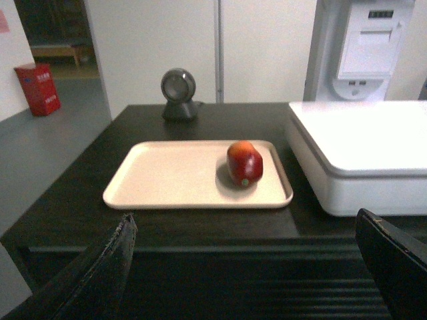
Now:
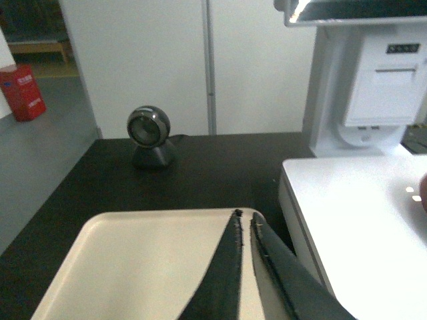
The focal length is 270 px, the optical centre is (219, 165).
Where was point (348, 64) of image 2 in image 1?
[340, 28]
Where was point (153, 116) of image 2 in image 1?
[183, 75]
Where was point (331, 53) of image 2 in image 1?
[327, 21]
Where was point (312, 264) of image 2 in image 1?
[311, 152]
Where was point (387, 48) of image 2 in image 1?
[368, 14]
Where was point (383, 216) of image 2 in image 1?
[364, 127]
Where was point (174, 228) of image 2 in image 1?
[202, 153]
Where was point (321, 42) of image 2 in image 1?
[319, 14]
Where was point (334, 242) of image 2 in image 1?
[327, 136]
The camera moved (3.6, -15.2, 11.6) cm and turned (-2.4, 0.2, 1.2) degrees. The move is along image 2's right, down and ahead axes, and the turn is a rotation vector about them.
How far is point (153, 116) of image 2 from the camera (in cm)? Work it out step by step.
In image 1: (183, 75)
Lens distortion: small
Corrected for the turn = (183, 75) rotated by (2.4, -0.2, -1.2) degrees = (179, 63)
Disparity in y = 63 - 116 = -53 px
Pixels from centre = 63 - 165 = -102 px
Depth = (focal length × move down - pixels from centre × move ahead) / disparity = (270 × (-15.2) - (-102) × 11.6) / (-53) = (-4104 - (-1183.2)) / (-53) = -2920.8 / (-53) = 55.1 cm
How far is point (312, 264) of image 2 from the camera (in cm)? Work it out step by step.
In image 1: (311, 152)
Lens distortion: small
Corrected for the turn = (311, 152) rotated by (2.4, -0.2, -1.2) degrees = (310, 139)
Disparity in y = 139 - 264 = -125 px
Pixels from centre = 139 - 165 = -26 px
Depth = (focal length × move down - pixels from centre × move ahead) / disparity = (270 × (-15.2) - (-26) × 11.6) / (-125) = (-4104 - (-301.6)) / (-125) = -3802.4 / (-125) = 30.4 cm
